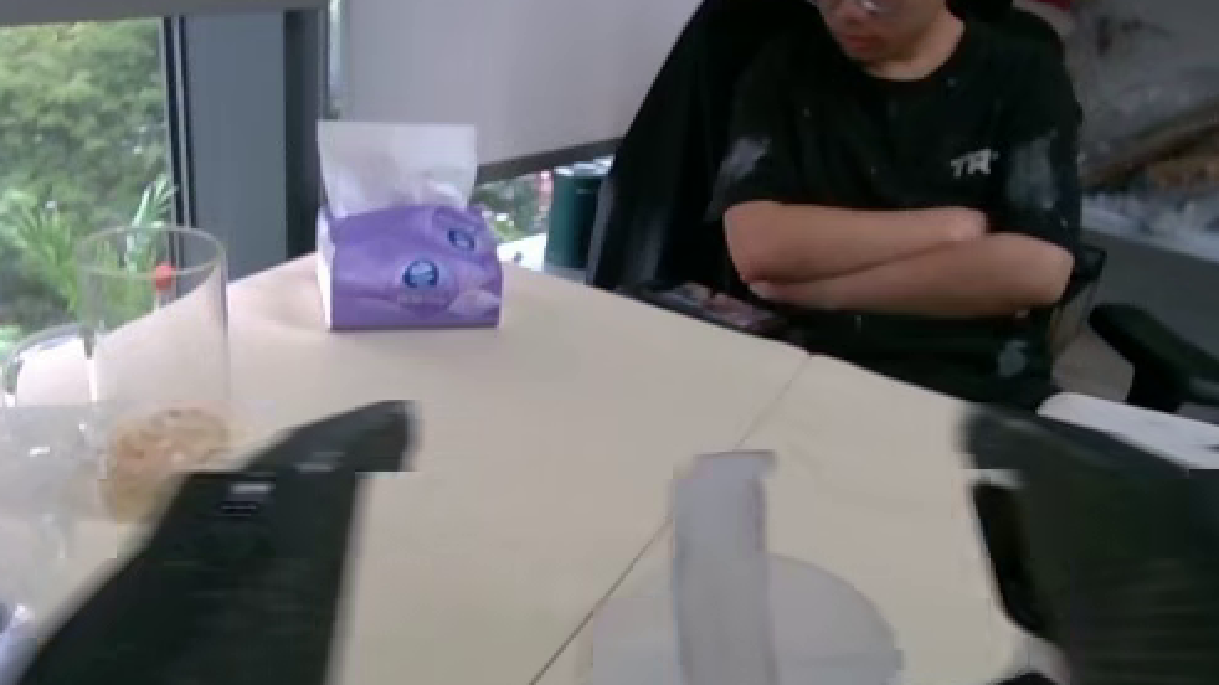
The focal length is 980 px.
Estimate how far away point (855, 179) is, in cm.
108.5
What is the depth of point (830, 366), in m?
0.71
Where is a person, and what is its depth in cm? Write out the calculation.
Pixel: (892, 137)
Edges: (763, 49), (1078, 140)
Size in pixels = sqrt((1078 - 763)**2 + (140 - 49)**2) = 328 px
True size ~ 35.7 cm
Distance from the camera = focal length * true size / size in pixels = 980 * 35.7 / 328 = 106.7 cm
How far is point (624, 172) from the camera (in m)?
1.23
